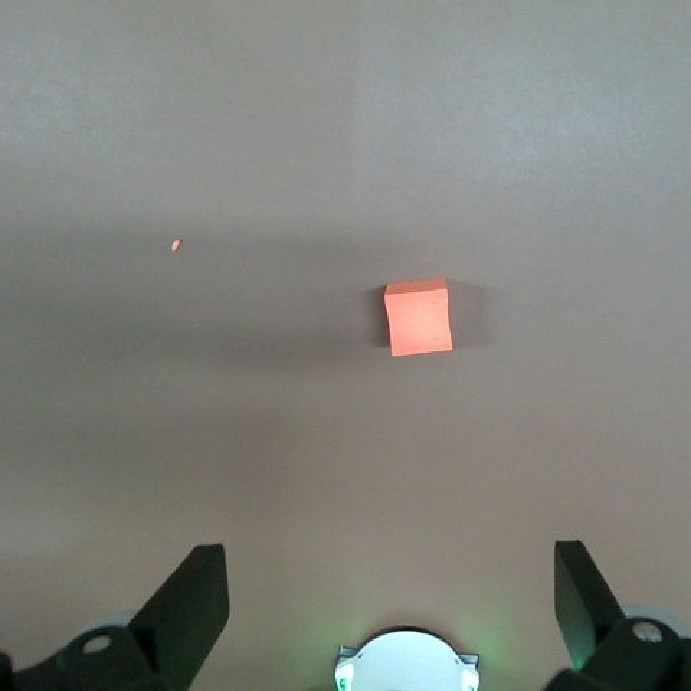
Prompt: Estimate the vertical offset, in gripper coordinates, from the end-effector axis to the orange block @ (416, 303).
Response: Up: 5.9 cm.

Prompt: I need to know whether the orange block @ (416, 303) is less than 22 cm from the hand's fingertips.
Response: No.

